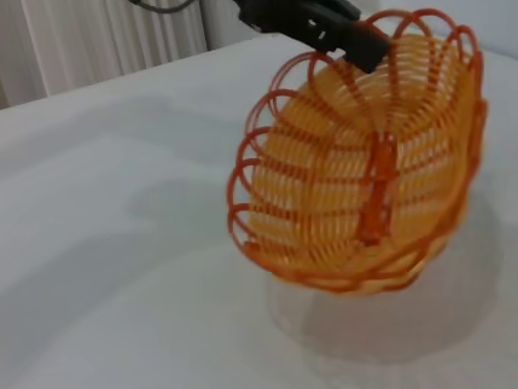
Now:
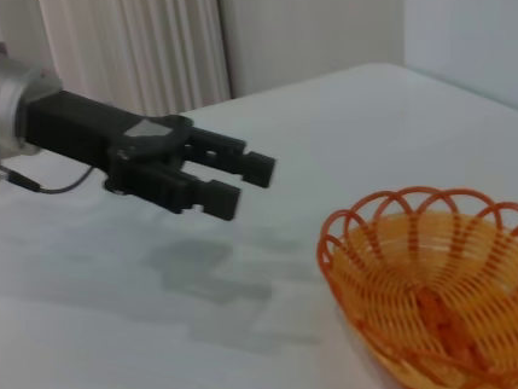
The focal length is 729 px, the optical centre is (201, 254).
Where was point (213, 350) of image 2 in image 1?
[192, 285]
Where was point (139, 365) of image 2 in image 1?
[119, 301]
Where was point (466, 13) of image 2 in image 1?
out of view
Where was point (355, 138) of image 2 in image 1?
hidden
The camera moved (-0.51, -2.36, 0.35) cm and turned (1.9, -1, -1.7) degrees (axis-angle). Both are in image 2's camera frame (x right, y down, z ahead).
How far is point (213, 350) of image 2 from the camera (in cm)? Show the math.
In image 1: (192, 285)
Lens distortion: small
Without the rotation = (192, 285) rotated by (-1.9, 1, 1.7) degrees = (203, 309)
Parallax in y = 309 − 350 = -41 px
Pixels from centre = 309 − 254 = 55 px
Depth = (focal length × move down − pixels from centre × move ahead) ÷ parallax = (729 × (-2.36) − 55 × 0.35) ÷ (-41) = (-1720.44 − 19.25) ÷ (-41) = -1739.69 ÷ (-41) = 42.4 cm
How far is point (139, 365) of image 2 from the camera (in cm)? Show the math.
In image 1: (119, 301)
Lens distortion: small
Without the rotation = (119, 301) rotated by (-1.9, 1, 1.7) degrees = (130, 323)
Parallax in y = 323 − 365 = -42 px
Pixels from centre = 323 − 254 = 69 px
Depth = (focal length × move down − pixels from centre × move ahead) ÷ parallax = (729 × (-2.36) − 69 × 0.35) ÷ (-42) = (-1720.44 − 24.15) ÷ (-42) = -1744.59 ÷ (-42) = 41.5 cm
